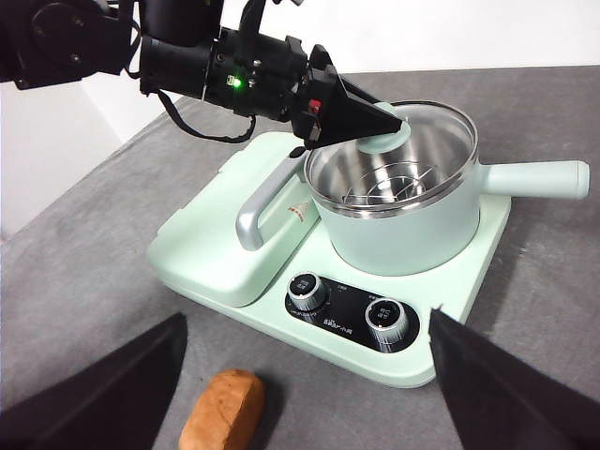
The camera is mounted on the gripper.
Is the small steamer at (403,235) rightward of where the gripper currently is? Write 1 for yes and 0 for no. 1
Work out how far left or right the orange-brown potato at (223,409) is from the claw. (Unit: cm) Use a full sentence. The arm's lateral step to align the jaws with the orange-brown potato at (223,409) is 7 cm left.
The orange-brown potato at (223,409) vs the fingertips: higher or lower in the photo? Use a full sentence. In the photo, the orange-brown potato at (223,409) appears lower than the fingertips.
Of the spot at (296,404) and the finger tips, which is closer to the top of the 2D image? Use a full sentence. The finger tips are closer to the top edge than the spot at (296,404).
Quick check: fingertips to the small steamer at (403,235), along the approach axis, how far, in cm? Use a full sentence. For the fingertips to be even with the small steamer at (403,235), the arm must advance 22 cm.
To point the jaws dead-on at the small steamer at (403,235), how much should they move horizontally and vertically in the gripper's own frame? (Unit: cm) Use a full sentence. To line the gripper up with the small steamer at (403,235) in its own frame, it should move 8 cm right and 7 cm down.
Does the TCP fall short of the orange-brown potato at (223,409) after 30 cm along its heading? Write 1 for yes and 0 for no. 0
